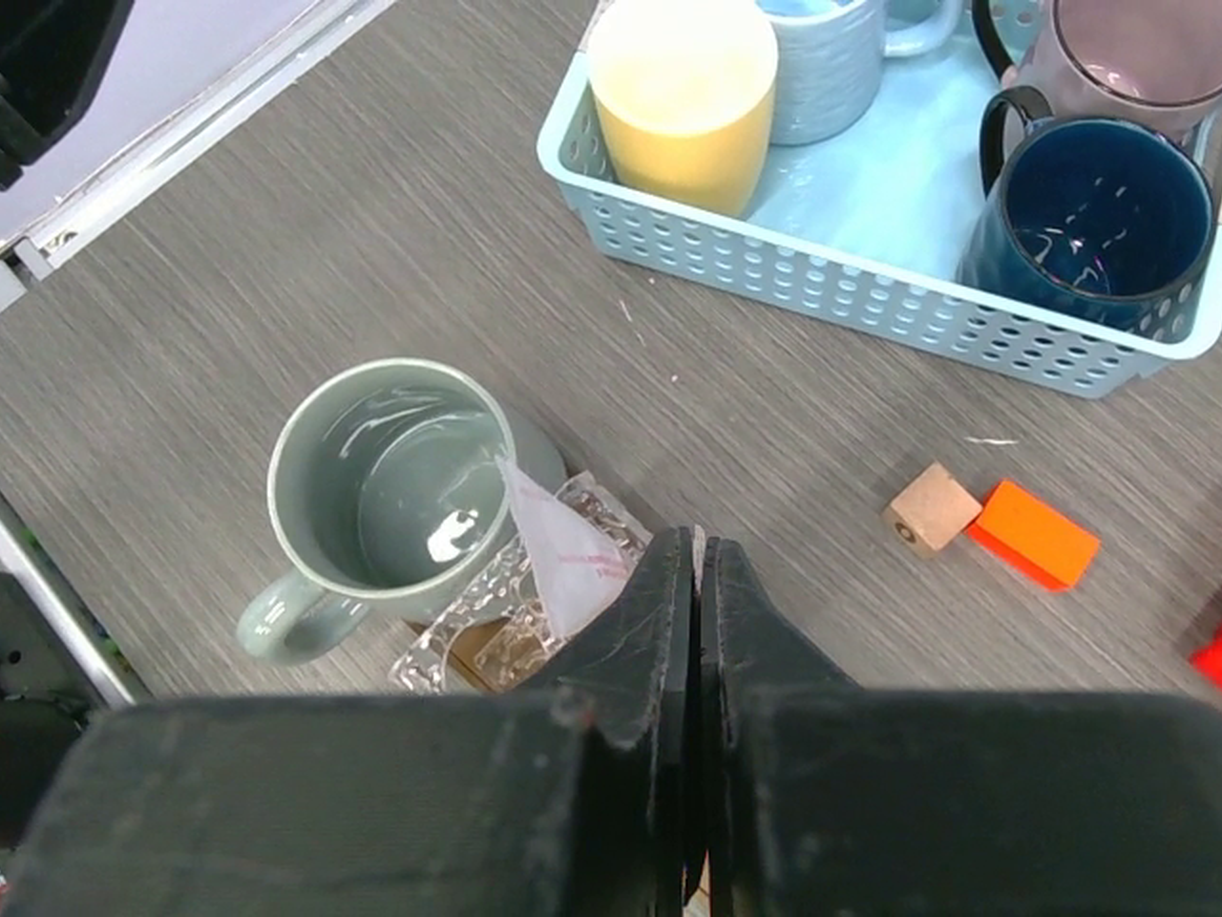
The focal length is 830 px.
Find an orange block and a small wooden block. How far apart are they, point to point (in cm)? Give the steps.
Orange block: at (1026, 533), depth ~ 36.7 cm
Small wooden block: at (936, 507), depth ~ 36.8 cm
Difference in the image plane ~ 4.2 cm
Depth difference = 36.8 - 36.7 = 0.1 cm
Total distance = sqrt(difference in the image plane**2 + depth difference**2) = sqrt(4.2**2 + 0.1**2) = 4.2 cm
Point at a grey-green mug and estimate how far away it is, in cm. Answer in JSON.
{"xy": [384, 491], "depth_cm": 37.5}
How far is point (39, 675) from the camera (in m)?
0.386
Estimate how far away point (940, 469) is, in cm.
37.2
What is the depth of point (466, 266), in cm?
44.0
